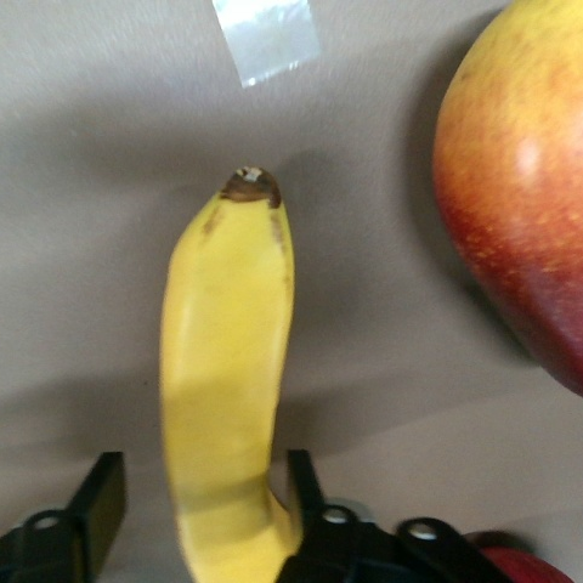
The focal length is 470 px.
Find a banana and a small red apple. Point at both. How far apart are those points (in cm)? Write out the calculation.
Banana: at (230, 276), depth: about 12.0 cm
Small red apple: at (527, 140), depth: about 10.1 cm
Difference across the image: about 7.1 cm
Depth difference = 12.0 - 10.1 = 1.9 cm
Straight-line distance = sqrt(difference across the image^2 + depth difference^2) = sqrt(7.1^2 + 1.9^2) = 7.3 cm
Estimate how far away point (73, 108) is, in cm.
12.9
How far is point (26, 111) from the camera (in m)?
0.128
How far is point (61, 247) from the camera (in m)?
0.143
